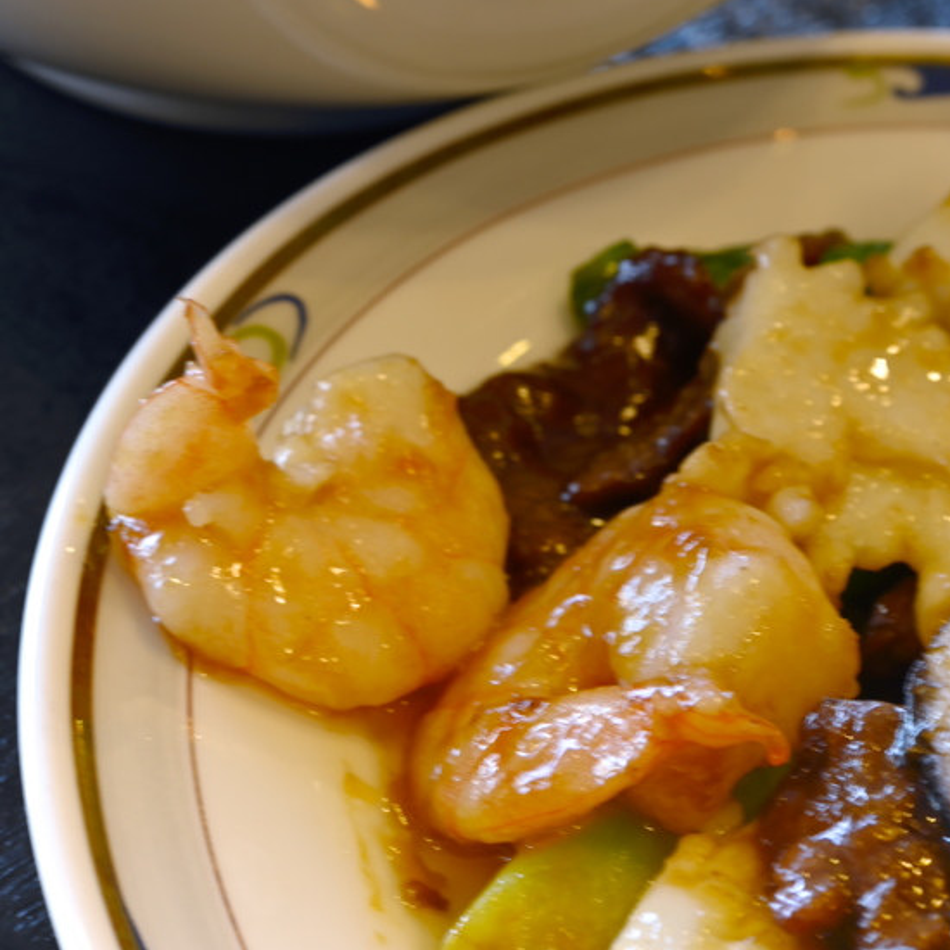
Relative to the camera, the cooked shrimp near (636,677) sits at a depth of 9.4 inches.
